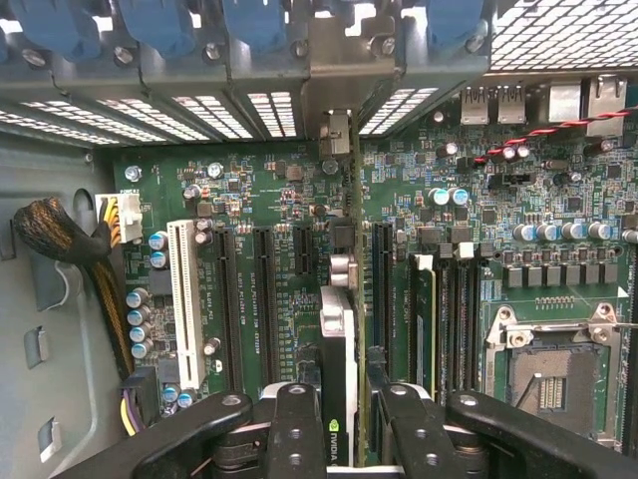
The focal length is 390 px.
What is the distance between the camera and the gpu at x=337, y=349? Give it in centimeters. Its depth is about 13.3 centimeters.
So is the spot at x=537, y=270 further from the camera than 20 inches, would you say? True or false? False.
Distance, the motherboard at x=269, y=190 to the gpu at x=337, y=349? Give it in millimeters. ~99 millimeters
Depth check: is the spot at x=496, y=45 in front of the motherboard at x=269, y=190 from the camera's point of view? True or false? True.
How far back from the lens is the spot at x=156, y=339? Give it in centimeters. The spot at x=156, y=339 sits about 20.9 centimeters away.
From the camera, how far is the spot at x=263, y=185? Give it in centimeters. About 20.2 centimeters.
